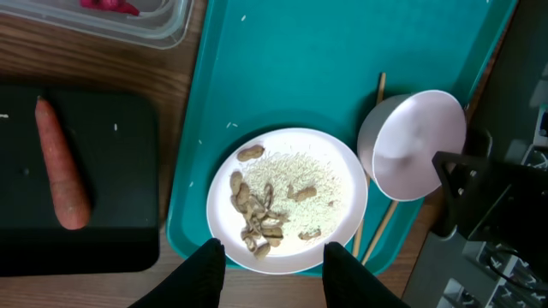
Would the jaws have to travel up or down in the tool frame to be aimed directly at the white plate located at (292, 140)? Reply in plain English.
For pointing at the white plate located at (292, 140), the required vertical shift in the gripper's own frame is down.
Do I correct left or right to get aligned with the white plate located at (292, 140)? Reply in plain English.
With the gripper as reference, the white plate located at (292, 140) sits to the right.
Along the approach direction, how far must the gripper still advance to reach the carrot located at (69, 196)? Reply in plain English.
The remaining forward travel before the fingers are even with the carrot located at (69, 196) is 14.6 cm.
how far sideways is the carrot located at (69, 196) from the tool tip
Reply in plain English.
In the left-right direction, the carrot located at (69, 196) is displaced from the claw by 19.4 cm to the left.
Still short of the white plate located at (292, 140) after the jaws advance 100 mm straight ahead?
Yes
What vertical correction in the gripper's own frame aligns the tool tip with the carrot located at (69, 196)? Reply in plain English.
The up/down offset of the carrot located at (69, 196) from the tool axis, in gripper coordinates, is 7.9 cm down.
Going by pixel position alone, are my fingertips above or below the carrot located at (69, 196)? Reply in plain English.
In the frame, the fingertips are below the carrot located at (69, 196).
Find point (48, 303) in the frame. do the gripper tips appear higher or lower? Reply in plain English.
The gripper tips are higher in the frame.
